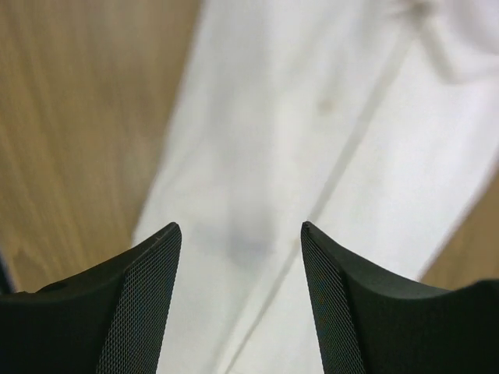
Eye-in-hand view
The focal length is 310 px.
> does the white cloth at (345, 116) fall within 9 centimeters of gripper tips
nope
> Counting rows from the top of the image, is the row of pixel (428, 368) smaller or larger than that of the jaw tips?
larger
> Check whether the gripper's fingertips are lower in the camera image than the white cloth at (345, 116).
yep
